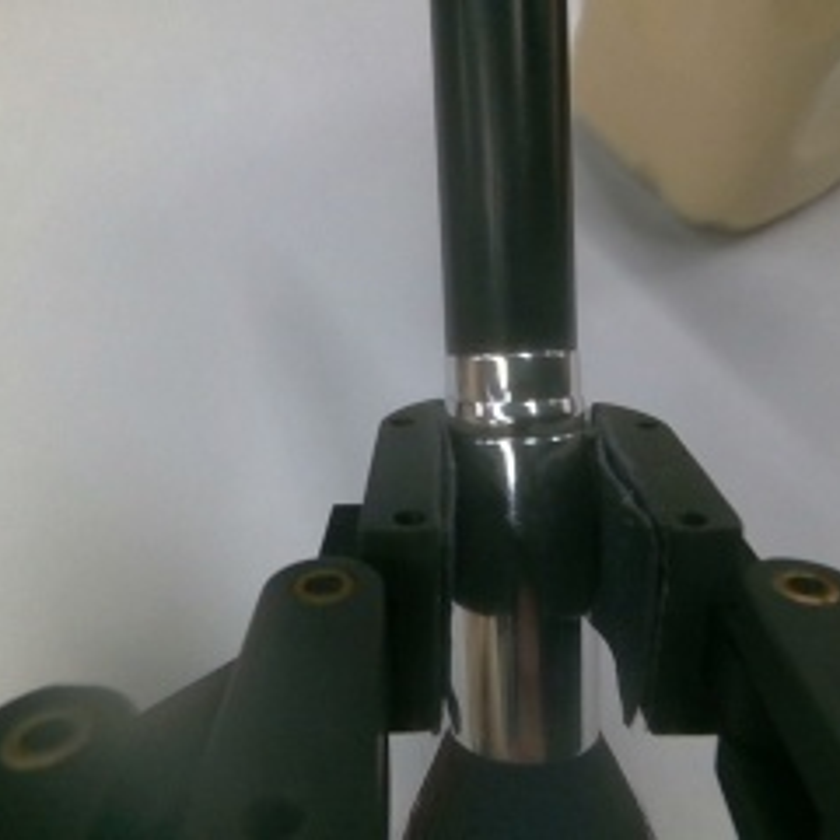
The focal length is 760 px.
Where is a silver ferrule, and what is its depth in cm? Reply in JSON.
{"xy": [526, 642], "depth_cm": 8.8}
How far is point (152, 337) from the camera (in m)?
0.208
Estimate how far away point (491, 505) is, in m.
0.083
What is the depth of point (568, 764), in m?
0.088
